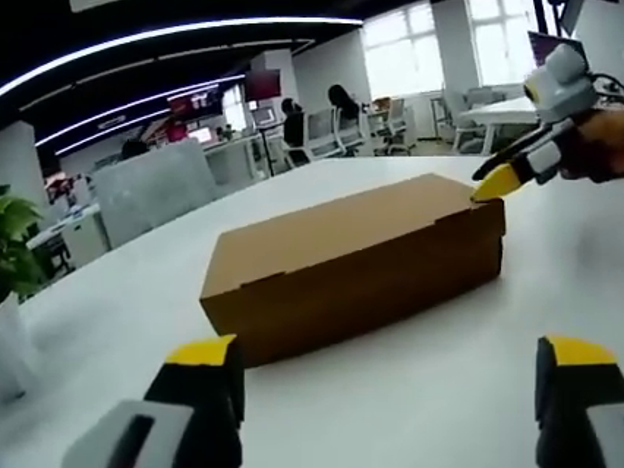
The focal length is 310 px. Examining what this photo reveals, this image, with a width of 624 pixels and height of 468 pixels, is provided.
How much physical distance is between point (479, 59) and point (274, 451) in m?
5.59

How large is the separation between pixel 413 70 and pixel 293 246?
231.90 inches

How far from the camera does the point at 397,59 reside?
510.2 cm

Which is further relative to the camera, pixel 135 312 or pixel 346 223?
pixel 135 312

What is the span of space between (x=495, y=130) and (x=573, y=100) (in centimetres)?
217.0

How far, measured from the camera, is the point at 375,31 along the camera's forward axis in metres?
5.14

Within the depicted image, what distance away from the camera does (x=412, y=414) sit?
7.66 inches

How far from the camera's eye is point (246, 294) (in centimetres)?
25.7

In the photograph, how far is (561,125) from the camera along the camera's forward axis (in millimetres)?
219

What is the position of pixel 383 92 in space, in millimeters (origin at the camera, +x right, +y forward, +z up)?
(1349, 5654, 2848)

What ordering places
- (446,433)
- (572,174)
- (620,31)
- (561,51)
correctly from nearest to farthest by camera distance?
(446,433) → (561,51) → (572,174) → (620,31)

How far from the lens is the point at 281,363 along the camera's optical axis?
0.942 ft

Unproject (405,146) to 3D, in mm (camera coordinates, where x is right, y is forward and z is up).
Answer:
(1447, 4592, 1380)

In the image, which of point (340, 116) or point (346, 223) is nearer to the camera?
point (346, 223)

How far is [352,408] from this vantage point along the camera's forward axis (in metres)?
0.22

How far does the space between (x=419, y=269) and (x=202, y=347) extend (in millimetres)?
226

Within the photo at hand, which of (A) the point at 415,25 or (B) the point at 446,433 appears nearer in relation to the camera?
(B) the point at 446,433

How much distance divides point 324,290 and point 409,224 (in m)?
0.10

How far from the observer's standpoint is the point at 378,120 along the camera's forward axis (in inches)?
182.04

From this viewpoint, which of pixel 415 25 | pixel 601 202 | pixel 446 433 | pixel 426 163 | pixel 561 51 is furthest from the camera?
pixel 415 25

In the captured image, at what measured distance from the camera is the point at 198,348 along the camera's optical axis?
101mm

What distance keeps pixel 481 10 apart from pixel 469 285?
217.49 inches

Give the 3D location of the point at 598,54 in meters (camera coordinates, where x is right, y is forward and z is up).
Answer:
(3.755, 2.268, 2.441)
